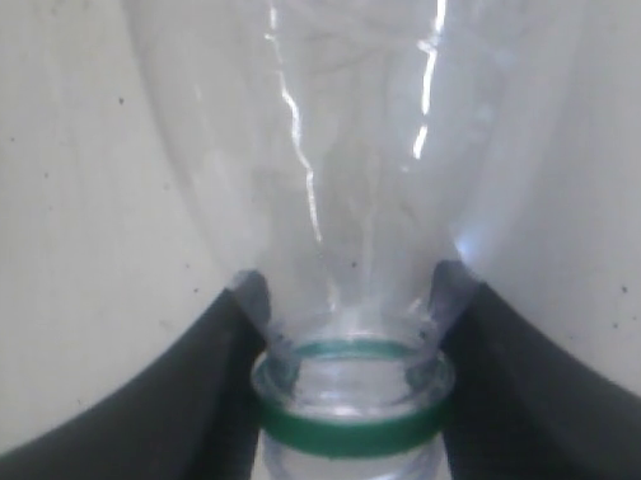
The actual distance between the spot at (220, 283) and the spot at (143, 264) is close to 2.4 cm.
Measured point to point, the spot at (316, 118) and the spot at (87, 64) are 6.5 cm apart.
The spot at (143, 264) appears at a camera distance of 16.8 cm.
